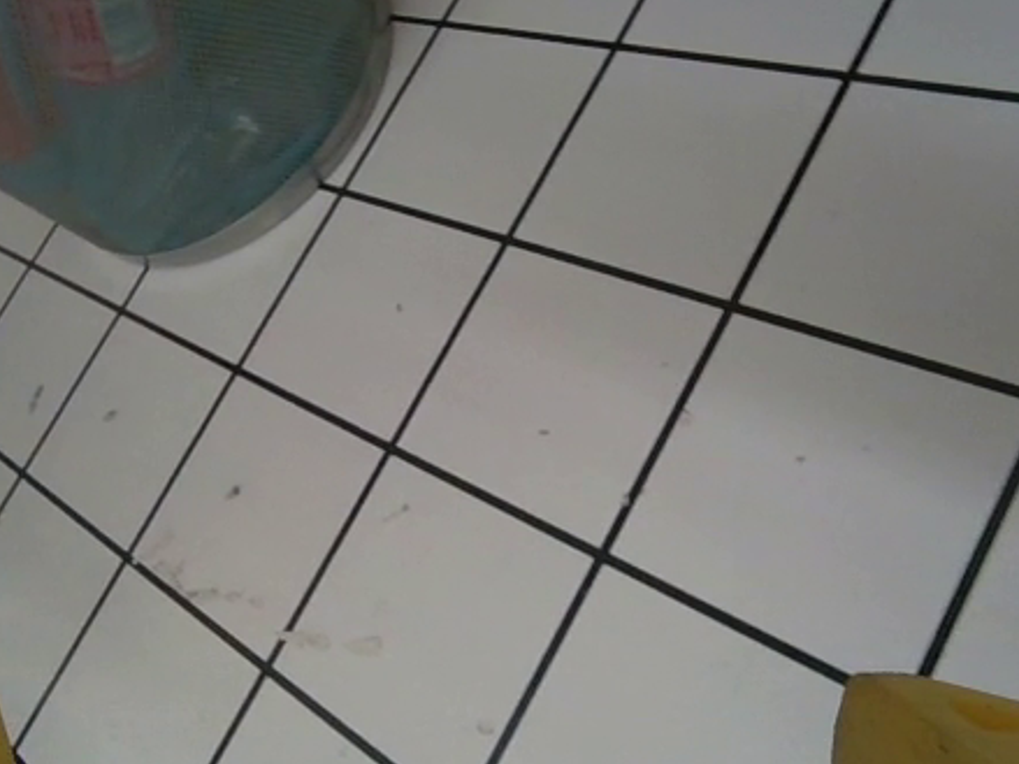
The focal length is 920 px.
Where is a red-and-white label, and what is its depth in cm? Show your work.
Pixel: (100, 33)
Endpoints: (38, 40), (160, 20)
Span in the image = √((160 - 38)² + (40 - 20)²) = 124 px
Physical span ≈ 4.5 cm
Distance from the camera = focal length · physical span / span in the image = 920 · 4.5 / 124 = 33.4 cm
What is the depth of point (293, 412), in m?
0.406
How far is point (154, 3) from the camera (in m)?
0.346
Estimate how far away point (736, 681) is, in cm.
27.9
